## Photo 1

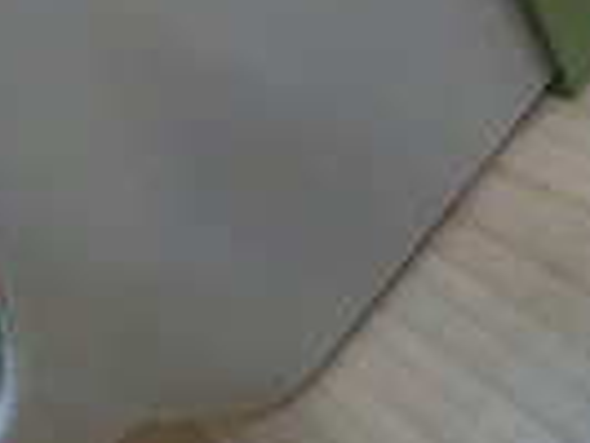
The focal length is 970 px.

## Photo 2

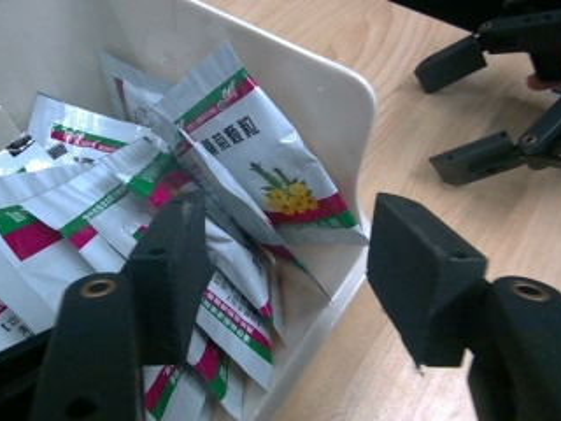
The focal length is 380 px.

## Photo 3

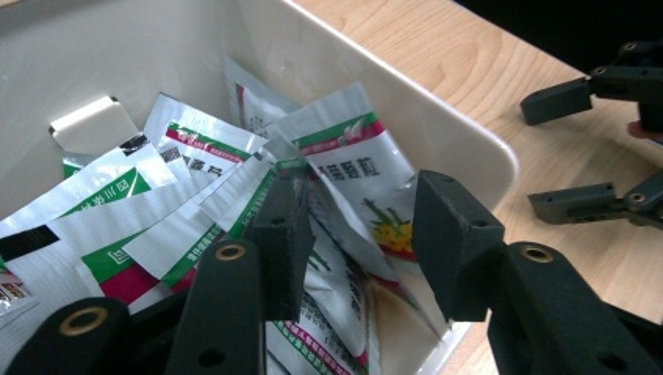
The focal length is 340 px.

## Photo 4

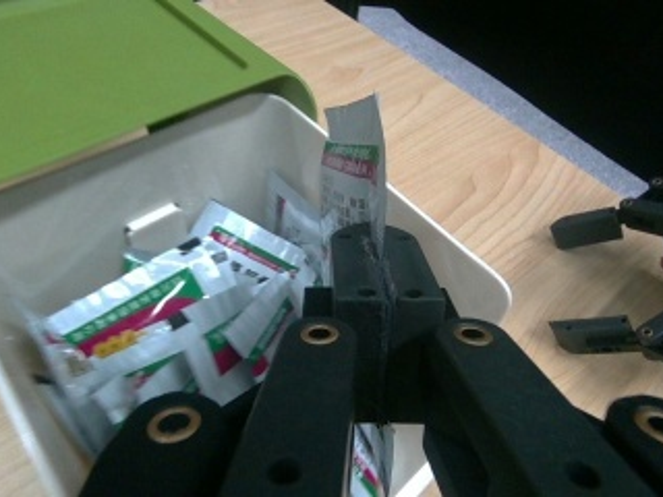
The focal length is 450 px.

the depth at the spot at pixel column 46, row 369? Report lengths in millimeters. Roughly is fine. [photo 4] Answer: around 152 millimeters
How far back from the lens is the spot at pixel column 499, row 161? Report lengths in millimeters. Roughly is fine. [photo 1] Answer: around 196 millimeters
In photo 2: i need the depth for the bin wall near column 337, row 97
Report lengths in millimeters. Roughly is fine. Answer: around 112 millimeters
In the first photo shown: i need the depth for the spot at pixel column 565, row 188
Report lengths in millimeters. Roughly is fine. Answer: around 190 millimeters
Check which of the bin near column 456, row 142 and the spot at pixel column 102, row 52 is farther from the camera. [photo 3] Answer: the spot at pixel column 102, row 52
